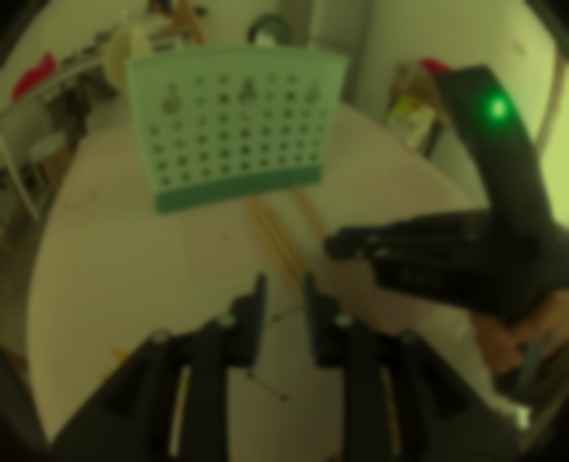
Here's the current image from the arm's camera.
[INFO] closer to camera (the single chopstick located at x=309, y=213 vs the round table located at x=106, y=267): The round table
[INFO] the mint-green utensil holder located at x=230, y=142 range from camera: 6.7 inches
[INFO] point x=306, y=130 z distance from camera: 7.7 inches
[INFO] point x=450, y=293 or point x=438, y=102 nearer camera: Point x=450, y=293
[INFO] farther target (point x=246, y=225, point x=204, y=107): Point x=246, y=225
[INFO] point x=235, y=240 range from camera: 7.0 inches
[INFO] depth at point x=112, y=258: 5.7 inches
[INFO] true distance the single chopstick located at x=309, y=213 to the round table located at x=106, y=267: 7.7 inches
